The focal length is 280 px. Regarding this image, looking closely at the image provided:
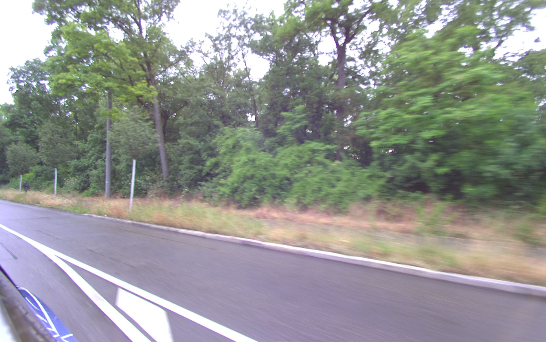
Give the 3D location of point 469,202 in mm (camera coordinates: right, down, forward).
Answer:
(6885, 1083, 9721)

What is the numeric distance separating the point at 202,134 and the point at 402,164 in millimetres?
14891

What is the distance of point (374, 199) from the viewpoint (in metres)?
11.1

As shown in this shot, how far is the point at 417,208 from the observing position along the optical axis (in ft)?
33.5

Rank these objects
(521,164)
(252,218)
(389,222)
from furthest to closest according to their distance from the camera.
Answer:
(252,218), (389,222), (521,164)

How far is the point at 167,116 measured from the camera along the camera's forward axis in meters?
30.7

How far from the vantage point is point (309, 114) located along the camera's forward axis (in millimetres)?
19114

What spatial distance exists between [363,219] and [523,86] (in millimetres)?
8577

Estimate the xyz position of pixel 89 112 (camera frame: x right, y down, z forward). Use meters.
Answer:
(-26.30, -8.25, 41.61)

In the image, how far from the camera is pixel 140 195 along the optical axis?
23.3m

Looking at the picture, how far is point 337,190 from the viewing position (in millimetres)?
12155

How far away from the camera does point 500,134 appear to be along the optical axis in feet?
28.5

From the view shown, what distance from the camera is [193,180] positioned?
1858cm

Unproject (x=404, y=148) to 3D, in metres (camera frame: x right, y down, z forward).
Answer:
(5.80, -0.88, 12.11)

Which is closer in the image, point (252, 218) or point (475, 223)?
point (475, 223)

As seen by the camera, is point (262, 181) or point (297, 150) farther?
point (297, 150)

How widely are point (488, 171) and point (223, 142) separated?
12873 millimetres

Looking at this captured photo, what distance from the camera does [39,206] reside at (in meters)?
18.3

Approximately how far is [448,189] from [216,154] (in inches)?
537

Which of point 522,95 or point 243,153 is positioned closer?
point 522,95

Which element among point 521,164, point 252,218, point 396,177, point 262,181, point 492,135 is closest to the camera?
point 521,164

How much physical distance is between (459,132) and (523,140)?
1.91 meters

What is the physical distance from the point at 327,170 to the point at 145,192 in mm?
15566
